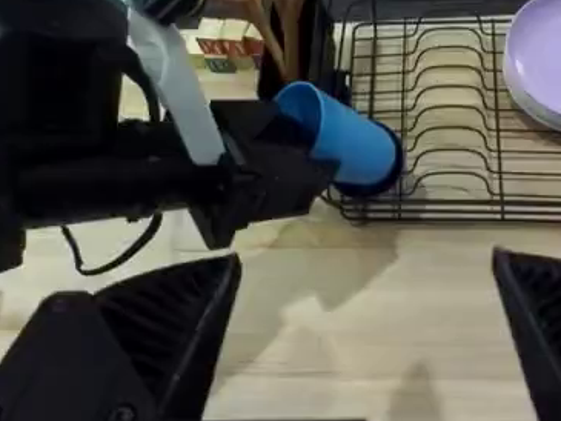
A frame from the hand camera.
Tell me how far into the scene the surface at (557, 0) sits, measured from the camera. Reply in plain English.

594mm from the camera.

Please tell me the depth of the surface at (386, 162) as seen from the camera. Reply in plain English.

Its depth is about 493mm.

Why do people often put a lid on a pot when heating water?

The lid traps heat and steam, so the water boils sooner.

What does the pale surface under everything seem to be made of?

Light wood

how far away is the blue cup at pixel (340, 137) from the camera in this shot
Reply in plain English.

Looks like 442mm.

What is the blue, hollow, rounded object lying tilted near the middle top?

Cup

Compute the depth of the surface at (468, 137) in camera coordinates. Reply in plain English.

I'd estimate 629mm.

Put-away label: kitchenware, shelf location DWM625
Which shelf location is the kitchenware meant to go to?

DWM625

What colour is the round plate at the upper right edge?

Light purple

